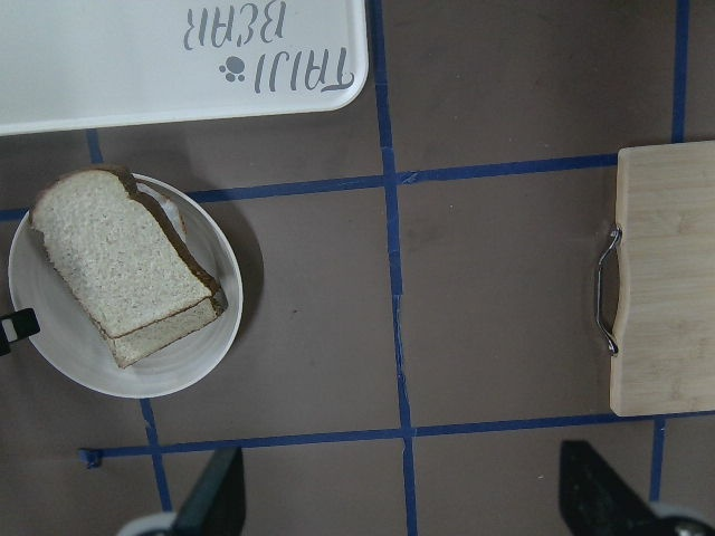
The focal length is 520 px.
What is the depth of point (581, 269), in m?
0.451
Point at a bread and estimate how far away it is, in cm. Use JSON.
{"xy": [115, 248], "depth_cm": 42.2}
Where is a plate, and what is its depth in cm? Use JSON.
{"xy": [70, 343], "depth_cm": 46.4}
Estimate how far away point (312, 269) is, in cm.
45.6
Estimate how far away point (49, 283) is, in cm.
45.9
